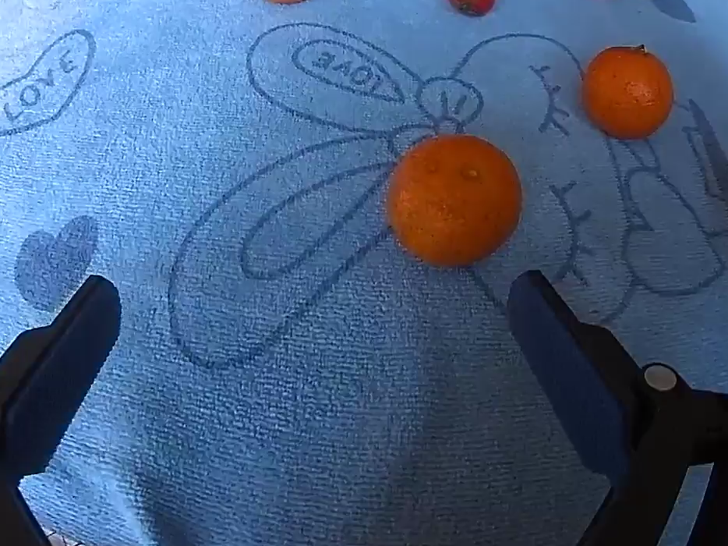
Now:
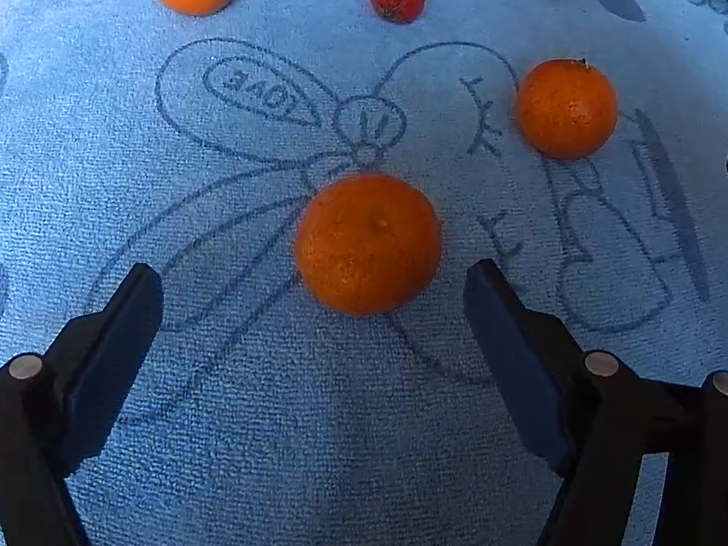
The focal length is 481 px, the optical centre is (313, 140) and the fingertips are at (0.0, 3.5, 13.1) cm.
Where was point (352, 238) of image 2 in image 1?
[445, 185]
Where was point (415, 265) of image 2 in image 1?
[499, 218]
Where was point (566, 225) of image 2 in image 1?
[628, 196]
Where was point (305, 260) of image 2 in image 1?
[399, 208]
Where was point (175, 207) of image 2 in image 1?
[269, 168]
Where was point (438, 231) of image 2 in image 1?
[518, 191]
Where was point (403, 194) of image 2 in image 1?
[489, 152]
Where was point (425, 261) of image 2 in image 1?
[508, 216]
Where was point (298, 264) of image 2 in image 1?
[390, 217]
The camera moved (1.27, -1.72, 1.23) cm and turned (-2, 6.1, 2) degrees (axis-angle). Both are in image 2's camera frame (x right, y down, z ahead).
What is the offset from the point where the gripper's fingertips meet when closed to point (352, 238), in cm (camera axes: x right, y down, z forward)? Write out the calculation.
In image 1: (445, 185)
Lens distortion: small
Corrected for the turn = (445, 185) rotated by (2, -6.1, -2) degrees = (392, 164)
Disparity in y = 164 - 238 = -74 px
Pixels from centre = 164 - 140 = 24 px
Depth = (focal length · move down - pixels from centre · move ahead) / disparity = (481 · (-1.72) - 24 · 1.23) / (-74) = (-827.32 - 29.52) / (-74) = -856.84 / (-74) = 11.6 cm
Right of the camera = (x - centre x) · depth / focal length = (352 - 313) · 11.6 / 481 = 0.9 cm
Down from the camera = (y - centre y) · depth / focal length = (238 - 140) · 11.6 / 481 = 2.4 cm
From the fingertips = (right, down, depth) - fingertips = (0.9, 2.4, 11.6) - (0.0, 3.5, 13.1) = (0.9, -1.1, -1.5) cm
Between the fingers? maybe
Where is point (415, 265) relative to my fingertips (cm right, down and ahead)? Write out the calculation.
In image 1: (499, 218)
Lens distortion: small
Corrected for the turn = (499, 218) rotated by (2, -6.1, -2) degrees = (444, 193)
Disparity in y = 193 - 265 = -72 px
Pixels from centre = 193 - 140 = 53 px
Depth = (focal length · move down - pixels from centre · move ahead) / disparity = (481 · (-1.72) - 53 · 1.23) / (-72) = (-827.32 - 65.19) / (-72) = -892.51 / (-72) = 12.4 cm
Right of the camera = (x - centre x) · depth / focal length = (415 - 313) · 12.4 / 481 = 2.6 cm
Down from the camera = (y - centre y) · depth / focal length = (265 - 140) · 12.4 / 481 = 3.2 cm
From the fingertips = (right, down, depth) - fingertips = (2.6, 3.2, 12.4) - (0.0, 3.5, 13.1) = (2.6, -0.3, -0.7) cm
Between the fingers? maybe
